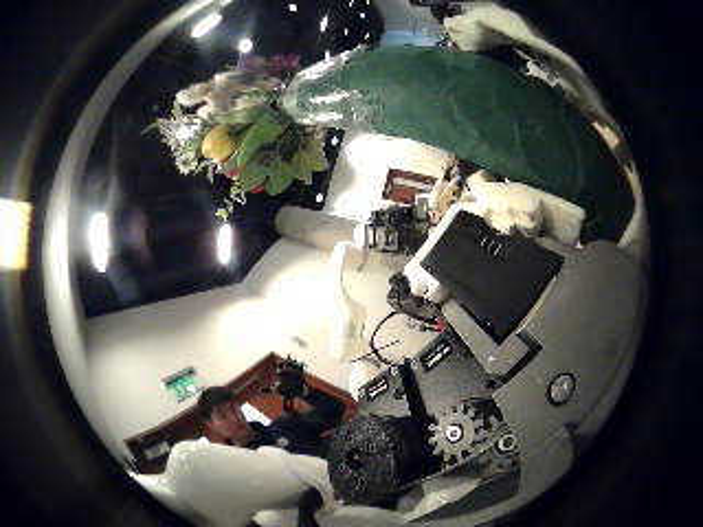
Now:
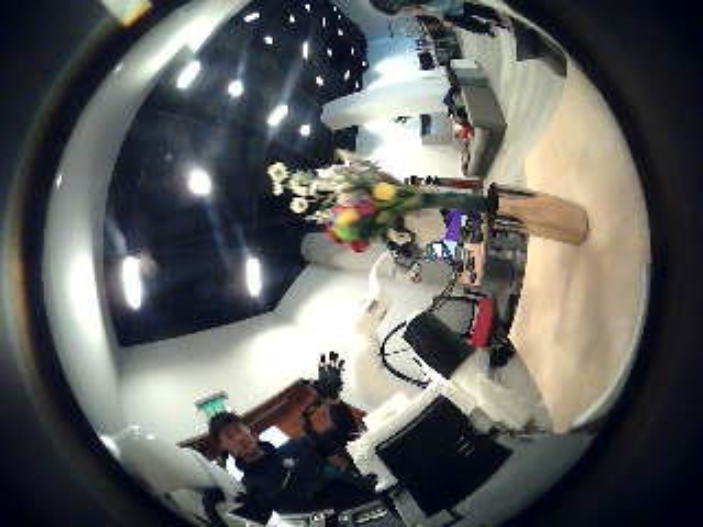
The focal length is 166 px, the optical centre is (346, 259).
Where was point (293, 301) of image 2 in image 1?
[262, 275]
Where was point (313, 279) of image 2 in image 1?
[284, 254]
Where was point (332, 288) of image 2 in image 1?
[305, 265]
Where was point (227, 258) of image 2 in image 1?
[202, 221]
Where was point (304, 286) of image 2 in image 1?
[274, 260]
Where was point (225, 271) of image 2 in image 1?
[198, 235]
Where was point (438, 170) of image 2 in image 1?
[424, 167]
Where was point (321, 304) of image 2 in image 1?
[293, 279]
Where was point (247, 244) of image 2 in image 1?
[222, 208]
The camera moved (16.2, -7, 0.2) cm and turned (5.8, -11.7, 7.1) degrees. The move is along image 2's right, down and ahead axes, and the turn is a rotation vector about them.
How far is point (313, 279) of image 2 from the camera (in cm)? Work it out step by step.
Same point in image 1: (284, 254)
Lens distortion: small
With the camera's turn undone = (284, 254) rotated by (-5.8, 11.7, -7.1) degrees = (321, 276)
Parallax in x = 321 - 313 = 8 px, too small to triangulate
Depth ≈ 350.2 cm
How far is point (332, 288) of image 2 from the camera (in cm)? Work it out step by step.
Same point in image 1: (305, 265)
Lens distortion: small
With the camera's turn undone = (305, 265) rotated by (-5.8, 11.7, -7.1) degrees = (341, 284)
Parallax in x = 341 - 332 = 9 px, too small to triangulate
Depth ≈ 311.4 cm
